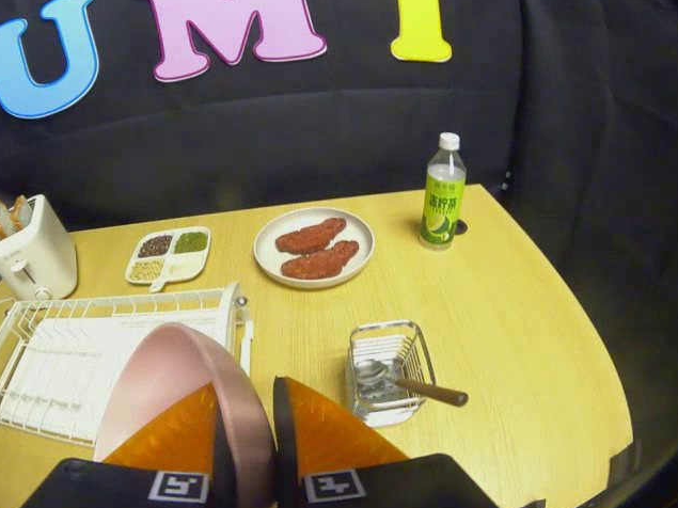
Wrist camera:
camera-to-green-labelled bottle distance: 19.5 inches
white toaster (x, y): column 33, row 252
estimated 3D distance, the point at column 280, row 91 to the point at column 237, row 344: 20.5 inches
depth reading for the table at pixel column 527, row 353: 15.9 inches
